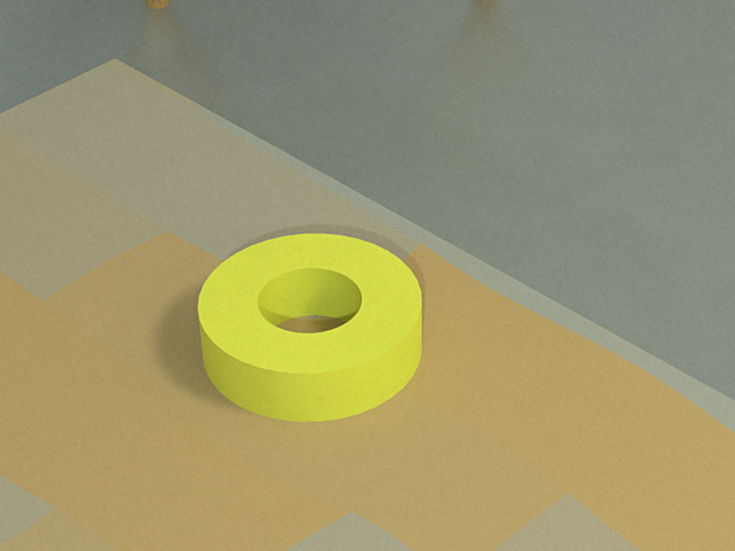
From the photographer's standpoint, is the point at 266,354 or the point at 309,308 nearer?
the point at 266,354

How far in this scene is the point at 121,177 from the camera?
0.611 m

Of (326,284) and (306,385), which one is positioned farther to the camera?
(326,284)

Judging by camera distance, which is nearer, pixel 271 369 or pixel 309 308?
pixel 271 369

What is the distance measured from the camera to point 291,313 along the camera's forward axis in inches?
21.47

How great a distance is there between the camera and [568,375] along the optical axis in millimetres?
523

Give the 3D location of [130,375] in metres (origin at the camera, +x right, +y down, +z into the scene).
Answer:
(-0.073, 0.031, 0.526)

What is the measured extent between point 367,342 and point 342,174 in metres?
1.196

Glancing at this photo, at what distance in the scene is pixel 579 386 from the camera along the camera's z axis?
20.41 inches

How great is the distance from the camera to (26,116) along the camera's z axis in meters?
0.645

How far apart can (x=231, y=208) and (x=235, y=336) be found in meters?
0.095

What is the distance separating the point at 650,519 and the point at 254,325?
131 mm

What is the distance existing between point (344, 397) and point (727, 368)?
100.2cm

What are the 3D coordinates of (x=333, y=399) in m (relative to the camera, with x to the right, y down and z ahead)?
(-0.010, 0.036, 0.504)

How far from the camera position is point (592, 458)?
1.619ft

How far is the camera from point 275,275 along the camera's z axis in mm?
533

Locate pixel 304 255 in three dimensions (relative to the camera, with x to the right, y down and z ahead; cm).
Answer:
(-2.0, -0.6, 54.1)

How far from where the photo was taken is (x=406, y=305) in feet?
1.708

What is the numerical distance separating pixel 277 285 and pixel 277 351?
0.036 m

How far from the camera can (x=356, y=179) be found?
1690 millimetres

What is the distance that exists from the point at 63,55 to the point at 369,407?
1.447m
